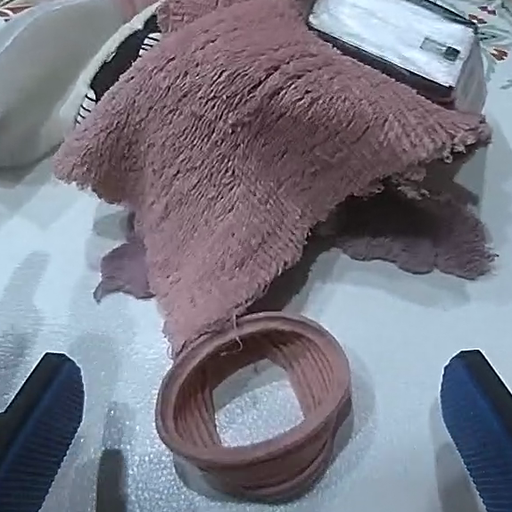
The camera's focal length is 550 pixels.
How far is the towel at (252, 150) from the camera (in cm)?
15.5
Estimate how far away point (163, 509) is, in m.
0.12
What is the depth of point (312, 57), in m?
0.14
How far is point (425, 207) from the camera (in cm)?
16.8
